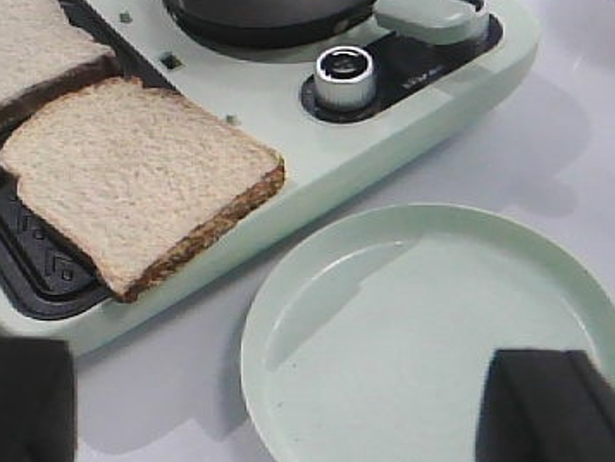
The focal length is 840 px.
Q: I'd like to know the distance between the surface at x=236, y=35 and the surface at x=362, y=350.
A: 20.1 cm.
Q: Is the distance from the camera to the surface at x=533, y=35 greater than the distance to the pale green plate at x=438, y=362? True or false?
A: True.
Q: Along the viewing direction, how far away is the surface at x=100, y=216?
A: 41.1 cm.
